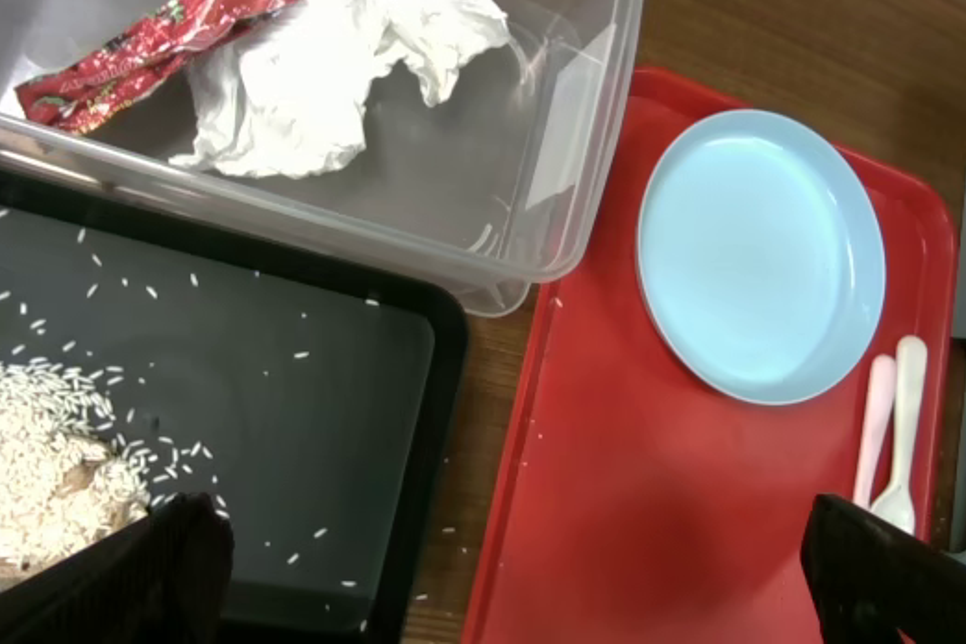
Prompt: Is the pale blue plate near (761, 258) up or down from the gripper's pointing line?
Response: down

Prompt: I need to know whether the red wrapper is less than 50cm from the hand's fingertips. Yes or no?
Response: yes

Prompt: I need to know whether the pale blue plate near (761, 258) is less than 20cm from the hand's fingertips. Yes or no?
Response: no

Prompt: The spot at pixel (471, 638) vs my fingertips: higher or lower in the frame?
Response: lower

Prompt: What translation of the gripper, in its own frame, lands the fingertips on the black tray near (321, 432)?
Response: left 9.9cm, down 11.5cm, forward 17.4cm

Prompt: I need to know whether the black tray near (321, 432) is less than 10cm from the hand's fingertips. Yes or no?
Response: no

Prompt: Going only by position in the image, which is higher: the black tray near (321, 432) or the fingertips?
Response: the black tray near (321, 432)

